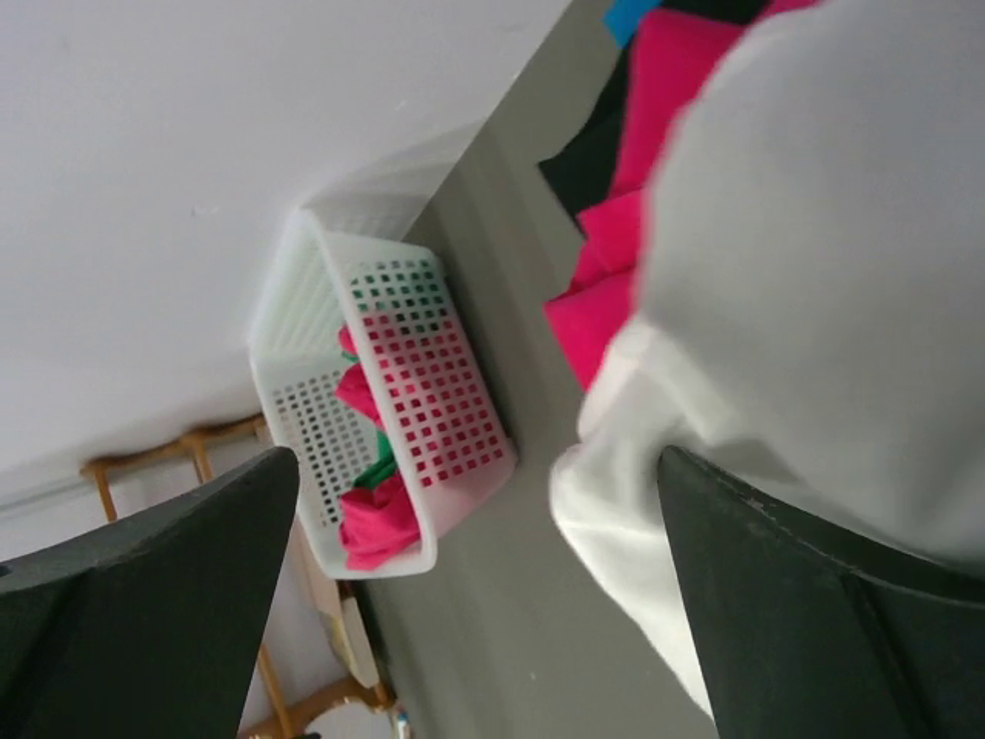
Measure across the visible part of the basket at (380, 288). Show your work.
Physical size ≈ 24.5 cm
Edge pixels: (299, 211), (435, 556)
Size in pixels = √((435 − 299)² + (556 − 211)²) = 371 px
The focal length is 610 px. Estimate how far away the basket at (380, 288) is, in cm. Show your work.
Depth = focal length × physical size ÷ size in pixels = 610 × 24.5 ÷ 371 = 40.3 cm
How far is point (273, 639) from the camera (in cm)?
101.8
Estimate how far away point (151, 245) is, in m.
0.38
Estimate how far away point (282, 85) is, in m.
0.28
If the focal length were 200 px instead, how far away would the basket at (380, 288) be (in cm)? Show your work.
Depth = focal length × physical size ÷ size in pixels = 200 × 24.5 ÷ 371 = 13.2 cm
